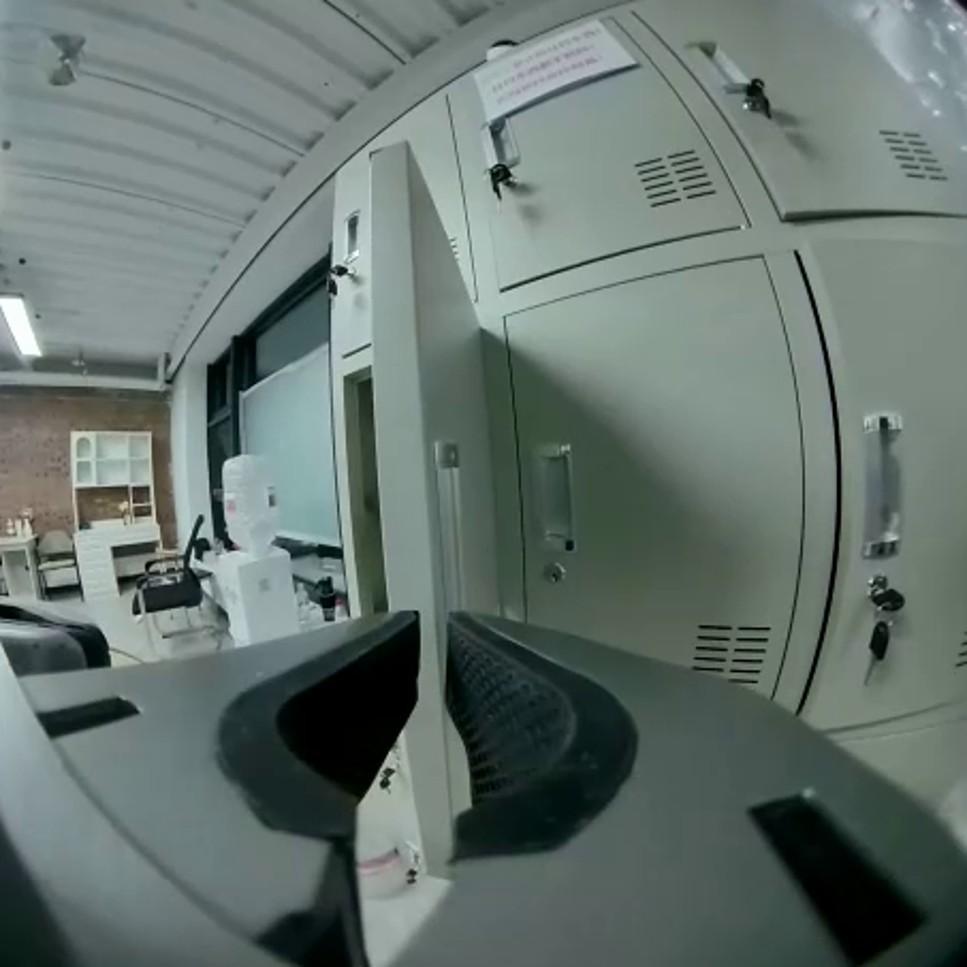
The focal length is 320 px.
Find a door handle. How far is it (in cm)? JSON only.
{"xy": [556, 455], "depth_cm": 30.7}
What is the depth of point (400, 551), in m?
0.114
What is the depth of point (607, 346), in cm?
27.2
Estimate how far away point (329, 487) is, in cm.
191.3
